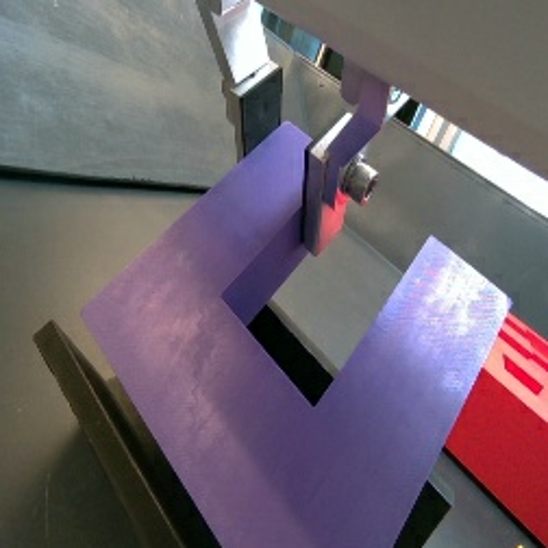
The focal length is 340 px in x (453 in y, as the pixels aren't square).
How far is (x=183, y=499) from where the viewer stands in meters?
0.118

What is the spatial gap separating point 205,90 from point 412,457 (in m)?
0.350

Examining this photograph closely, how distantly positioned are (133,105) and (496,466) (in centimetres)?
34.4

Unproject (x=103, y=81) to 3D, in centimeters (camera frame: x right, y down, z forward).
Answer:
(-14.0, -11.8, 27.3)

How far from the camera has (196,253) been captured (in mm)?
173

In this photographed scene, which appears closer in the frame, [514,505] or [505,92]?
[505,92]

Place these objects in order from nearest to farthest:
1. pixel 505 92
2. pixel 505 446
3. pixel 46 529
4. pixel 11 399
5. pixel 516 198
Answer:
pixel 505 92, pixel 46 529, pixel 11 399, pixel 505 446, pixel 516 198

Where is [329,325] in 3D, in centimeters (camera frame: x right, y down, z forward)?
(4.7, 3.3, 28.9)

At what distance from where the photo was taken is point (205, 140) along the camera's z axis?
36.4cm

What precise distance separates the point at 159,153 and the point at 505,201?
45.2 cm

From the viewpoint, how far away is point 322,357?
0.144m

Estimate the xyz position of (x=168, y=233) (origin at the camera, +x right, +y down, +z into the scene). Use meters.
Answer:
(-0.056, -0.016, 0.179)

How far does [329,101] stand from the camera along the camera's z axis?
58.1cm

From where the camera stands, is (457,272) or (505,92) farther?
(457,272)

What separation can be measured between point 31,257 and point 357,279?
1.060ft

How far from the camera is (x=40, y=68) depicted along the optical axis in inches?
9.20

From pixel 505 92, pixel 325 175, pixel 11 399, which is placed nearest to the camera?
pixel 505 92

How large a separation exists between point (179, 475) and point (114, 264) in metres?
0.118

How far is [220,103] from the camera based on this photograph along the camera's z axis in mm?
398

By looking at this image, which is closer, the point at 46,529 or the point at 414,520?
the point at 46,529

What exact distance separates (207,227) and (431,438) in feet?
0.417

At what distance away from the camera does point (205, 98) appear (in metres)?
0.376

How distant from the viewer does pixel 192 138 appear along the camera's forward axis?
348mm
